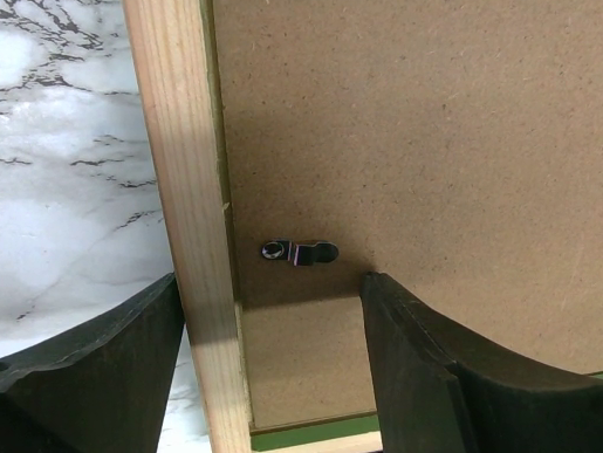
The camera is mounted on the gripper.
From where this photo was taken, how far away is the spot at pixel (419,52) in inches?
In camera coordinates, the spot at pixel (419,52) has a depth of 4.7 inches.
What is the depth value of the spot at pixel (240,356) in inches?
The z-distance from the camera to the spot at pixel (240,356) is 6.2 inches.
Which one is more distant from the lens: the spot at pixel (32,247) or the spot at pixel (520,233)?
When the spot at pixel (32,247) and the spot at pixel (520,233) are compared by camera distance, the farther is the spot at pixel (520,233).
